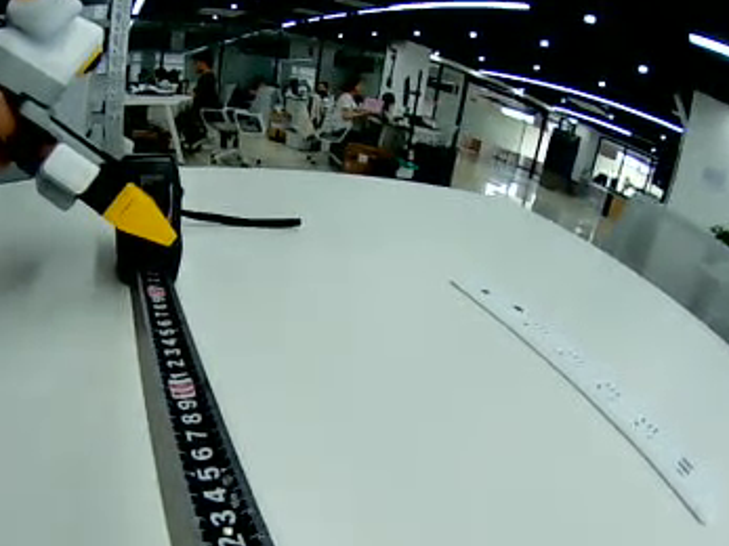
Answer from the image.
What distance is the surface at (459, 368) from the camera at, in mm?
It's roughly 278mm from the lens.
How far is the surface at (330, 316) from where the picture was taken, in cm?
Looks like 29.9cm.
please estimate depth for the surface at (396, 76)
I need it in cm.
I'd estimate 597.4cm.
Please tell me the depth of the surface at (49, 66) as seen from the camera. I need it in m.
I'd estimate 0.201m.
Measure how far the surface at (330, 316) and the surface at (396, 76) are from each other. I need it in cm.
Just about 638.2cm.
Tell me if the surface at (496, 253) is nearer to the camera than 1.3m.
yes
